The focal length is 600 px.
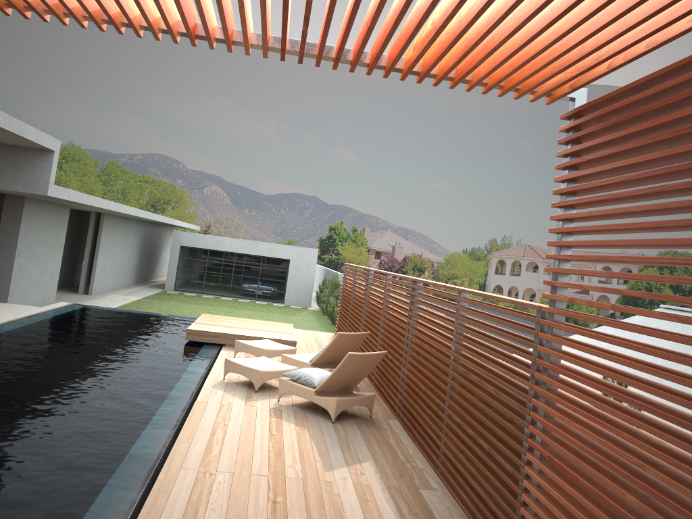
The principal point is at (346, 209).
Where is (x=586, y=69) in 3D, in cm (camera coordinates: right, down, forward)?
(132, -77, 328)

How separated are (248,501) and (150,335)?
7156mm

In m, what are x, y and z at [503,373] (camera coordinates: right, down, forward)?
(1.15, 1.20, 4.36)

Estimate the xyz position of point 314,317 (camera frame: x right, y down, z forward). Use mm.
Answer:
(-1249, 4315, 23735)

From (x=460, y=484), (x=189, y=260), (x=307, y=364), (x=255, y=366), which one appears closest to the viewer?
(x=460, y=484)

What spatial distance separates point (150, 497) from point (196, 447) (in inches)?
46.0

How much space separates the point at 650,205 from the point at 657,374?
80 cm

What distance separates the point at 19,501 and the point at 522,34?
14.1ft

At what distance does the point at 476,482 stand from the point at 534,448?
1.12m

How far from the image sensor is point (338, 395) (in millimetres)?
7234

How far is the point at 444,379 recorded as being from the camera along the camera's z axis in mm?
5711

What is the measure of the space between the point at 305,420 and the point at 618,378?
4.48m

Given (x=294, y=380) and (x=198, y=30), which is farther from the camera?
(x=294, y=380)

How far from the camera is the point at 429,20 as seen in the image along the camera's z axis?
3.22 m

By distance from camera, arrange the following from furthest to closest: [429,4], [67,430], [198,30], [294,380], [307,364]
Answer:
[307,364], [294,380], [67,430], [198,30], [429,4]

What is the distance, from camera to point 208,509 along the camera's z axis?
423cm

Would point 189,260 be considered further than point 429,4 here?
Yes

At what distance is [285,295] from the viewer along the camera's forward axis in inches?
1107

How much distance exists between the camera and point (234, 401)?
23.6ft

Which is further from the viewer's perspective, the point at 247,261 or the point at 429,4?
the point at 247,261

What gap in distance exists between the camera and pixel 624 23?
273cm

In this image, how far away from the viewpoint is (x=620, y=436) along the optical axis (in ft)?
9.51

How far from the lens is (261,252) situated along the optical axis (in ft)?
92.3
